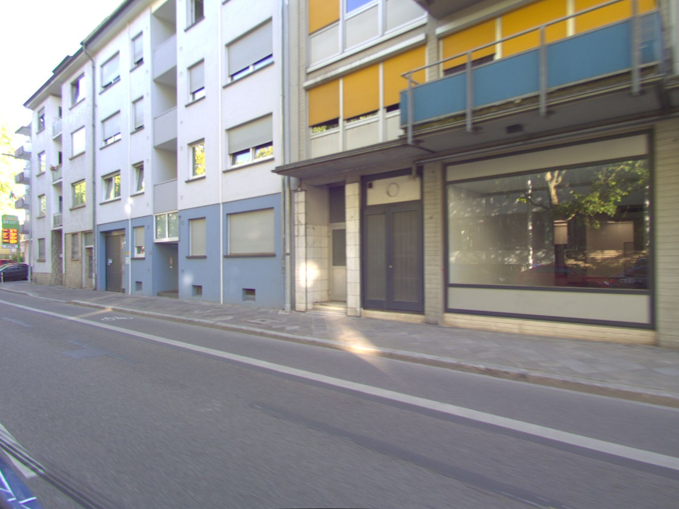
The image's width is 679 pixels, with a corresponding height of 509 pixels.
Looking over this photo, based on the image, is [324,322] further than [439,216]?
Yes

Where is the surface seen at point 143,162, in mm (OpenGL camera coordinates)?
(-8440, 3846, -18045)

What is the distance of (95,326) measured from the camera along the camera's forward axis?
1084 cm

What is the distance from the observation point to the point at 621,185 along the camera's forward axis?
462 inches

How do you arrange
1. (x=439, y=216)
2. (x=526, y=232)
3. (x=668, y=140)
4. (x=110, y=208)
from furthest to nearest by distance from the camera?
(x=110, y=208)
(x=526, y=232)
(x=439, y=216)
(x=668, y=140)

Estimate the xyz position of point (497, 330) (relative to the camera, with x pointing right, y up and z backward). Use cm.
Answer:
(304, -141, -822)

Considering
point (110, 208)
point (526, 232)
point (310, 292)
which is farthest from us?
point (110, 208)

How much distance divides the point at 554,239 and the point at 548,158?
8.68m

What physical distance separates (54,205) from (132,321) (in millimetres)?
19862

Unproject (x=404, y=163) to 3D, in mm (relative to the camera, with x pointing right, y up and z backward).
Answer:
(1456, 1971, -9526)

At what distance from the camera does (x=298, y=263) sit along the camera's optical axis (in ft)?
38.2

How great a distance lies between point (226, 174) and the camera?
547 inches

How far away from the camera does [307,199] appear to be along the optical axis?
37.9 feet

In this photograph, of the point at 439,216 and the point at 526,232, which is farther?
the point at 526,232

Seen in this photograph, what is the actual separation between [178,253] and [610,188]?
14.4 m

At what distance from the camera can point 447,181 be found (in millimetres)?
8889

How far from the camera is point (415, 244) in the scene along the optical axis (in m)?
9.47

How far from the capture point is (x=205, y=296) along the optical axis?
14824 millimetres

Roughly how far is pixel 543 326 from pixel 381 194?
444cm

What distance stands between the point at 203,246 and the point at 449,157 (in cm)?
968

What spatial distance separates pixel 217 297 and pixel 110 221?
979 cm

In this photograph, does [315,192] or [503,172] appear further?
[315,192]

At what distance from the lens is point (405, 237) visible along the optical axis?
31.6ft
